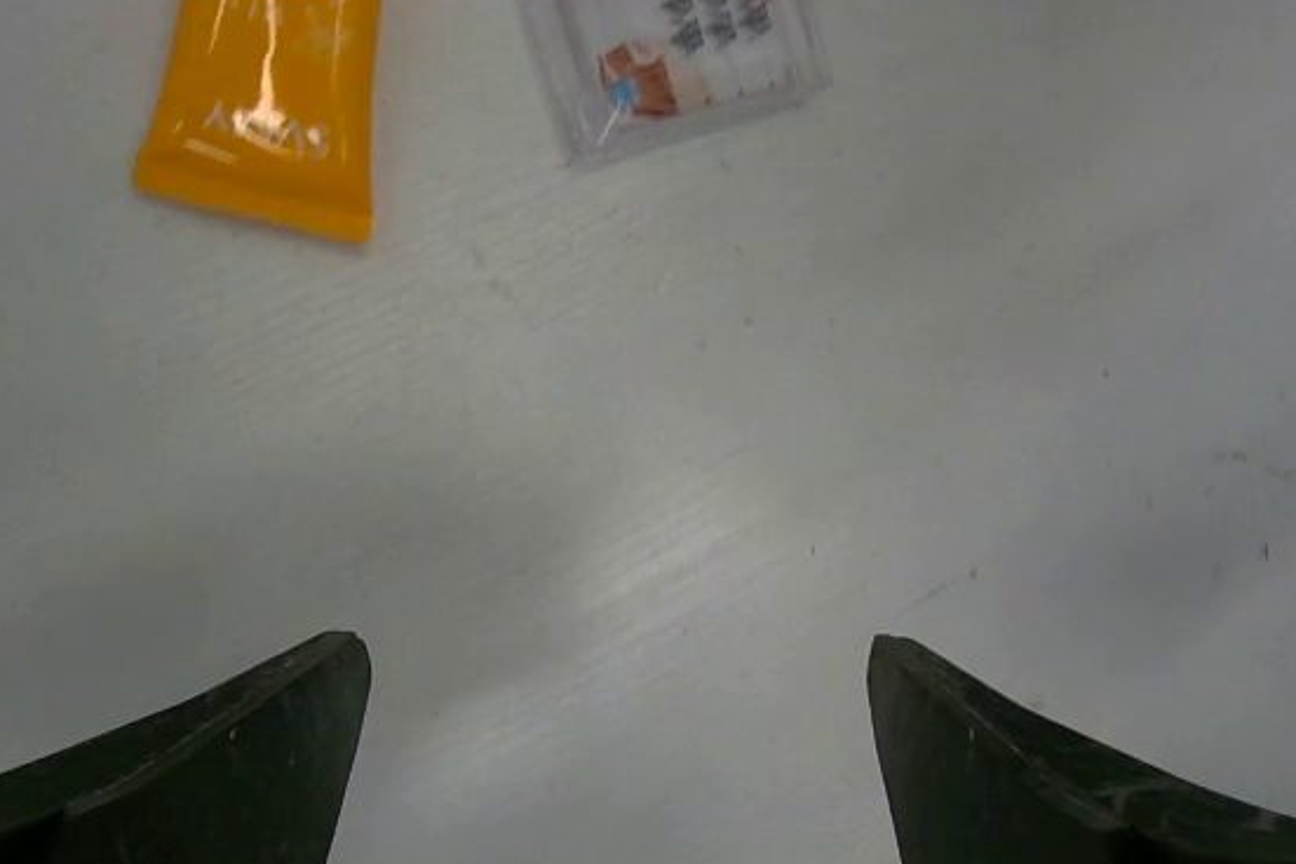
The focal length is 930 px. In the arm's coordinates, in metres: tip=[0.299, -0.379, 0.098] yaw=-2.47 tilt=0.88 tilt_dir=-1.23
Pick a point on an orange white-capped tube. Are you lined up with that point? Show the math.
Orange white-capped tube: pixel (259, 132)
Spot straight below the gripper: (510, 600)
Error right in the image ~ -0.053 m
Error up in the image ~ 0.097 m
Image right, in the arm's axes = (cos(yaw), sin(yaw)) = (cos(-2.47), sin(-2.47)) = (-0.783, -0.622)
Image up, in the arm's axes = (-sin(yaw), cos(yaw)) = (0.622, -0.783)
Move = error right * image right + error up * image up = -0.053 * (-0.783, -0.622) + 0.097 * (0.622, -0.783) = (0.102, -0.043) m
New position = tip + move = (0.299, -0.379) + (0.102, -0.043) = (0.401, -0.422) m
Distance to move = sqrt(0.102**2 + (-0.043)**2) = 0.111 m
Lined up (within 0.02 m)? 0.111 >= 0.02, so no
